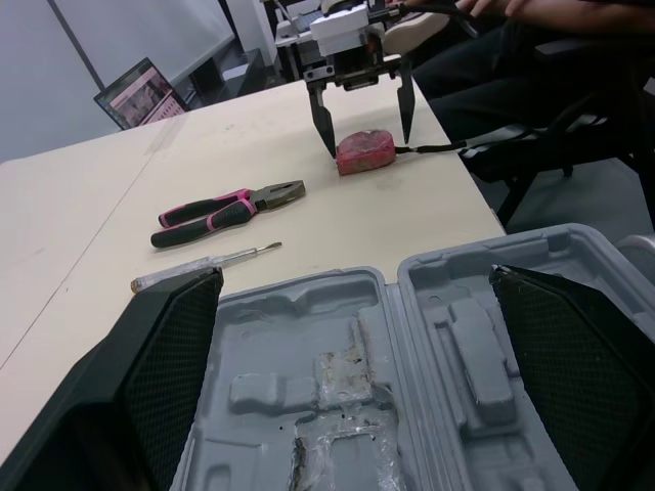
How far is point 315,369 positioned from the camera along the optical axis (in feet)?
0.743

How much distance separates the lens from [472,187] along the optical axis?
335mm

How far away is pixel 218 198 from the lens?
41.0 cm

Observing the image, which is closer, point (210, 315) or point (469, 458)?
point (210, 315)

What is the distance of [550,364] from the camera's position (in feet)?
0.257

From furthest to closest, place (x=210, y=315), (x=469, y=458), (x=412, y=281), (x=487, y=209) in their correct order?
(x=487, y=209)
(x=412, y=281)
(x=469, y=458)
(x=210, y=315)

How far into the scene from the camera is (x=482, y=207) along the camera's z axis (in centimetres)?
31.3

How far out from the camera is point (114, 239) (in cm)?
43.3

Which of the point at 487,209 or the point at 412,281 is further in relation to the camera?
the point at 487,209

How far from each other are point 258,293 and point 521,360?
19.7cm

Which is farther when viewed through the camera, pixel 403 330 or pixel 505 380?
pixel 403 330

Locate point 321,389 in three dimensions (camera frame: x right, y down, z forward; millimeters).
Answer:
(-2, 77, 215)

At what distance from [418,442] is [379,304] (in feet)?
0.269

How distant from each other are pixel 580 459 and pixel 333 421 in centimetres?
14.5

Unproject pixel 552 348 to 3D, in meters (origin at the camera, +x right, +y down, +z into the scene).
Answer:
(0.044, 0.020, 0.077)

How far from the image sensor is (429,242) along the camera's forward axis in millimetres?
294

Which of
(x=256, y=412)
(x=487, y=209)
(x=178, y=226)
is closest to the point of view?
(x=256, y=412)

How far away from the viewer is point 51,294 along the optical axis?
1.258 feet

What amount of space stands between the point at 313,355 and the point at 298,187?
19.2cm

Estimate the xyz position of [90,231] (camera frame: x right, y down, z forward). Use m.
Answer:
(-0.274, -0.017, 0.466)

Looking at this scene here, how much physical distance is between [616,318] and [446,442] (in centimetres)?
12.8

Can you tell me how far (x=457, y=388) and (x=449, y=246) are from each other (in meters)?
0.121

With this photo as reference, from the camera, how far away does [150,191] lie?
50.7 centimetres
